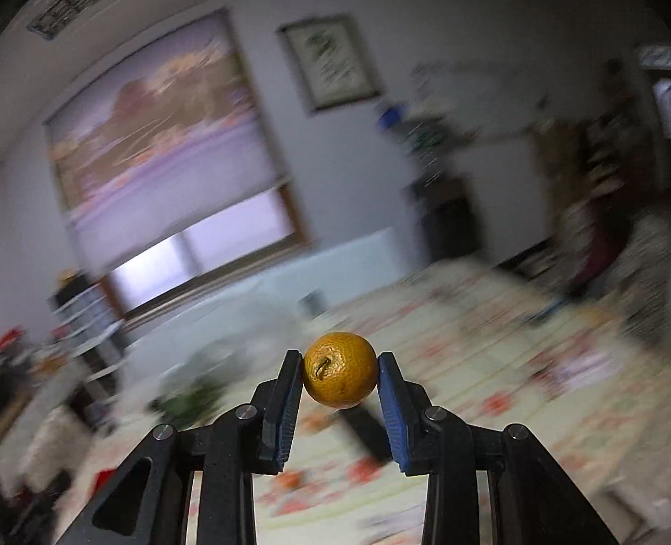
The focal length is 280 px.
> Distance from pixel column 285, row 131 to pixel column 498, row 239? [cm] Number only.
177.1
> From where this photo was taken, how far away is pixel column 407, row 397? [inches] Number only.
3.3
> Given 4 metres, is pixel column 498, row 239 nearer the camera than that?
Yes.
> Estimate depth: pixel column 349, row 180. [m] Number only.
1.615
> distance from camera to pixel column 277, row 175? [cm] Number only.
151.8
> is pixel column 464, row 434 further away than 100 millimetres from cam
No.
